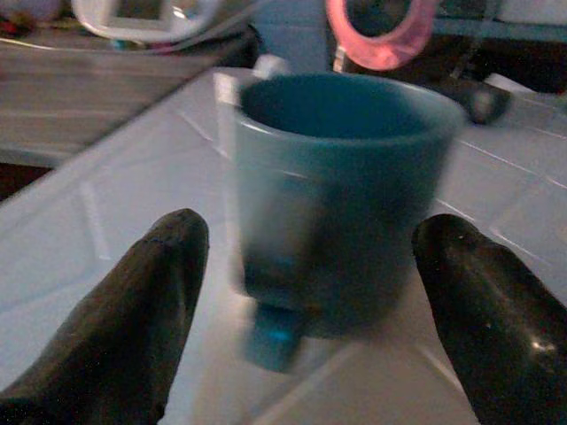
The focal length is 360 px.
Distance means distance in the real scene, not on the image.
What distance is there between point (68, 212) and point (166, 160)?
0.091 meters

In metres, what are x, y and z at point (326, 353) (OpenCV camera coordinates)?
(0.017, 0.057, 0.140)

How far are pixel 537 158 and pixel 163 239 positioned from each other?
0.355 m

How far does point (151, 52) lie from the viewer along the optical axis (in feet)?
1.928

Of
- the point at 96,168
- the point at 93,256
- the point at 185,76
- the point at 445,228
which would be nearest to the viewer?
the point at 445,228

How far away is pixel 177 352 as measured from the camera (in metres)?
0.079

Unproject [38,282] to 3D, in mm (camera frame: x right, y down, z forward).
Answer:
(-124, 39, 180)

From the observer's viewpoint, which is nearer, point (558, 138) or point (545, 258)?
point (545, 258)

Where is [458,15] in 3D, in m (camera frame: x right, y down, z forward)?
(0.206, -0.225, 0.420)

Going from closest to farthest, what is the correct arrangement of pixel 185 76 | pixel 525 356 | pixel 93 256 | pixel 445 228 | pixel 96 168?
1. pixel 525 356
2. pixel 445 228
3. pixel 93 256
4. pixel 96 168
5. pixel 185 76

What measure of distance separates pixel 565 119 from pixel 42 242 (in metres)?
0.513

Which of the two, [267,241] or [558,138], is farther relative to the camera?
[558,138]

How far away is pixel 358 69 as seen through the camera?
435mm

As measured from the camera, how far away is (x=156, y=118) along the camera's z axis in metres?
0.391

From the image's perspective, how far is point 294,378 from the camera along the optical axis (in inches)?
5.14

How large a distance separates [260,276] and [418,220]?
52 millimetres

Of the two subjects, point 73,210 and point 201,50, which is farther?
point 201,50

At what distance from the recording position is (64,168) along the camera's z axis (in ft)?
0.970

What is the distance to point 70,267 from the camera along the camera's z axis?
0.190m

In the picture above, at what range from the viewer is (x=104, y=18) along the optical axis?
1.954ft

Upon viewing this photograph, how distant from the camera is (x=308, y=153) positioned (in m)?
0.084

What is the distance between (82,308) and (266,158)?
51 mm

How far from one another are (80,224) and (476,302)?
22.7 cm
